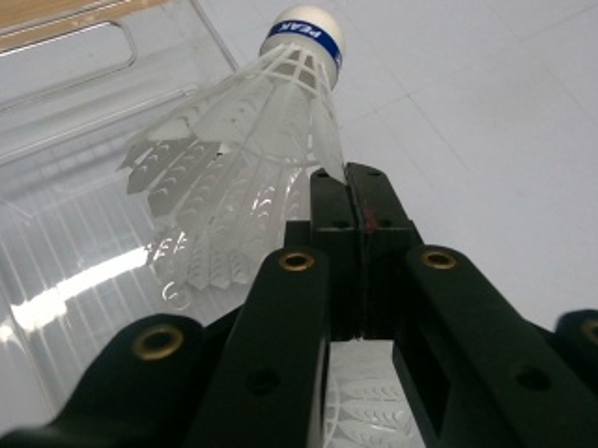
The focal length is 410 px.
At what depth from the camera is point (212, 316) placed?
226 mm

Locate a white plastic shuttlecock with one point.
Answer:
[245, 140]

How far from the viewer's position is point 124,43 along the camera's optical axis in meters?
0.287

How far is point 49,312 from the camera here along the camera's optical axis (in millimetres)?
222

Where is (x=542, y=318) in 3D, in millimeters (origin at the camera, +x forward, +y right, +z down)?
(240, 151, 58)

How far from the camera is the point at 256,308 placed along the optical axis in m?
0.067

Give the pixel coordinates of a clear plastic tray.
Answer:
(40, 84)

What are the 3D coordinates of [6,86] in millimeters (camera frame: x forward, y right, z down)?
(268, -185, -87)

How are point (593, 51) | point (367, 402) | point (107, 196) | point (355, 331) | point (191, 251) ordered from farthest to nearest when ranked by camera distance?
point (593, 51)
point (107, 196)
point (191, 251)
point (367, 402)
point (355, 331)

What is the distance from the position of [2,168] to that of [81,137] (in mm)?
46

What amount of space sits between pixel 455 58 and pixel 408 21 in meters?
0.048

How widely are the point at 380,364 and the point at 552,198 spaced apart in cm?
18.4

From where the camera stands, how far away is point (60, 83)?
0.272 meters

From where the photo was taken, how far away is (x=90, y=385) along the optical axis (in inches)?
2.16

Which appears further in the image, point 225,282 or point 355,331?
point 225,282

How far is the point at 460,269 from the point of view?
2.96 inches

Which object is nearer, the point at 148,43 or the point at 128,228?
the point at 128,228

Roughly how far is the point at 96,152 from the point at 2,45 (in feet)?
0.342

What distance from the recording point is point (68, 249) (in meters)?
0.234
